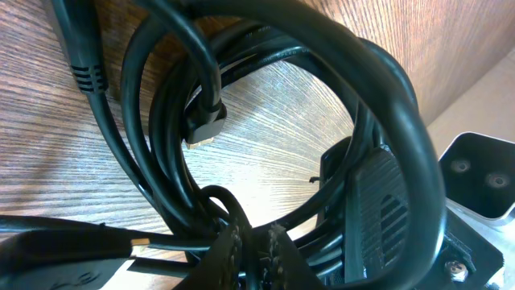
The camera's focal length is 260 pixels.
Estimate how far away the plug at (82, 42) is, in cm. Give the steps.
Real span: about 1.1 cm
Edges: (61, 49), (100, 38)
Span in the image = sqrt((100 - 61)^2 + (49 - 38)^2) = 41 px
Depth = focal length * real span / span in the image = 260 * 1.1 / 41 = 7.0 cm
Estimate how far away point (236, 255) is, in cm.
8.3
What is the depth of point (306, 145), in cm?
25.8
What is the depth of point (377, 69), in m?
0.052
